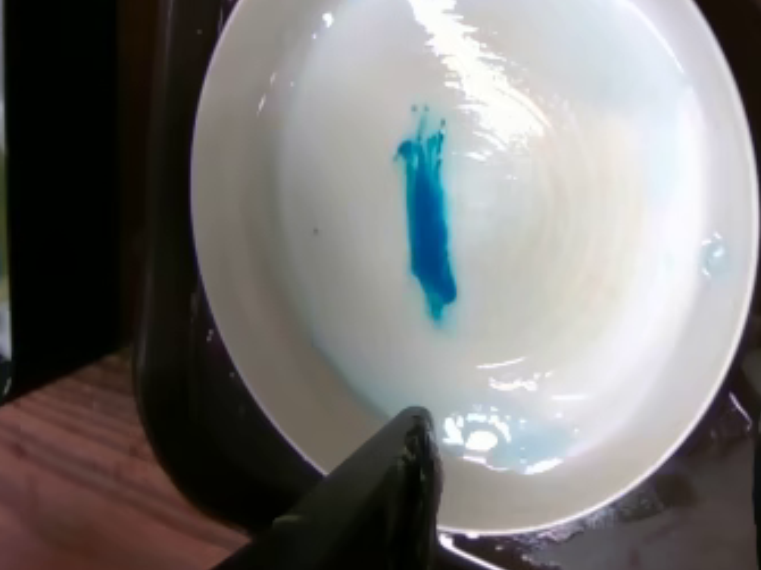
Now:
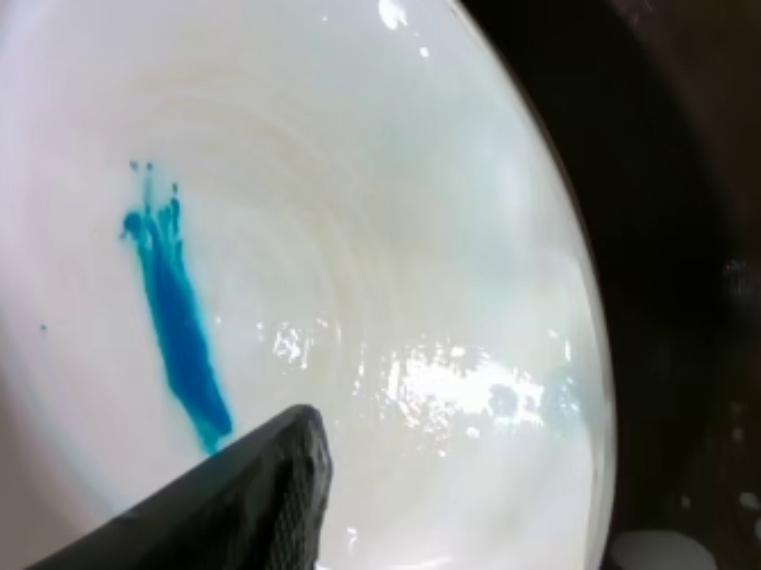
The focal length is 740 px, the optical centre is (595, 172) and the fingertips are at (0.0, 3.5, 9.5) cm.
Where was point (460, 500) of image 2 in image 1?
[625, 336]
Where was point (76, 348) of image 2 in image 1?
[343, 243]
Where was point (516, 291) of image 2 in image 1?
[683, 181]
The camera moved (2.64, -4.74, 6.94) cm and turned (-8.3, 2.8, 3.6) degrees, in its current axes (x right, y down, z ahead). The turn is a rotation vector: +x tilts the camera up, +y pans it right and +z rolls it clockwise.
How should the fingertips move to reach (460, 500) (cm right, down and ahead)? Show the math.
Match in image 1: (625, 336)
Lens distortion: small
With the camera's turn undone = (625, 336) rotated by (8.3, -2.8, -3.6) degrees = (595, 225)
Shift in y = 225 - 500 = -275 px
Pixels from centre = 225 - 172 = 53 px
Depth = (focal length * move down - pixels from centre * move ahead) / shift = (740 * (-4.74) - 53 * 6.94) / (-275) = (-3507.6 - 367.82) / (-275) = -3875.42 / (-275) = 14.1 cm
Right of the camera = (x - centre x) * depth / focal length = (460 - 595) * 14.1 / 740 = -2.6 cm
Down from the camera = (y - centre y) * depth / focal length = (500 - 172) * 14.1 / 740 = 6.2 cm
Offset = (right, down, depth) - fingertips = (-2.6, 6.2, 14.1) - (0.0, 3.5, 9.5) = (-2.6, 2.7, 4.6) cm
Would closing now pinch that exact spot? no
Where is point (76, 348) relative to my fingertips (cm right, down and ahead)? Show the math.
Match in image 1: (343, 243)
Lens distortion: small
With the camera's turn undone = (343, 243) rotated by (8.3, -2.8, -3.6) degrees = (305, 153)
Shift in x = 305 - 76 = 229 px
Pixels from centre = 305 - 595 = -290 px
Depth = (focal length * move right - pixels from centre * move ahead) / shift = (740 * 2.64 - (-290) * 6.94) / 229 = (1953.6 - (-2012.6)) / 229 = 3966.2 / 229 = 17.3 cm
Right of the camera: about -12.3 cm
Down from the camera: about 4.2 cm
Offset = (right, down, depth) - fingertips = (-12.3, 4.2, 17.3) - (0.0, 3.5, 9.5) = (-12.3, 0.7, 7.8) cm
Would closing now pinch that exact spot? no
